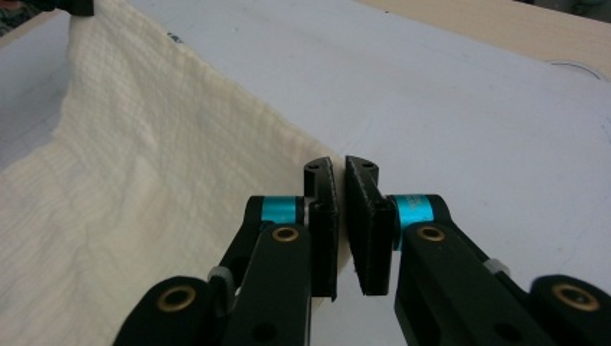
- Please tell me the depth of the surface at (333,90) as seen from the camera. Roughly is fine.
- 245 millimeters.
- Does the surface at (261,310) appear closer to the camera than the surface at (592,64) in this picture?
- Yes
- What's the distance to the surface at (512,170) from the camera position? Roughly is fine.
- 182 millimeters from the camera.
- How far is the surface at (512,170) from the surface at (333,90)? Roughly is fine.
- Around 134 millimeters.
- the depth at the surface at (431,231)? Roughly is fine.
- The surface at (431,231) sits about 71 millimeters away.
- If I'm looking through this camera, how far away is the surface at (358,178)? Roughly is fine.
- It's 93 millimeters away.
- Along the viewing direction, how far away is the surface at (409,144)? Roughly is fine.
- That's 205 millimeters.
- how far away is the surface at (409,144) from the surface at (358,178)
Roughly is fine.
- About 125 millimeters.
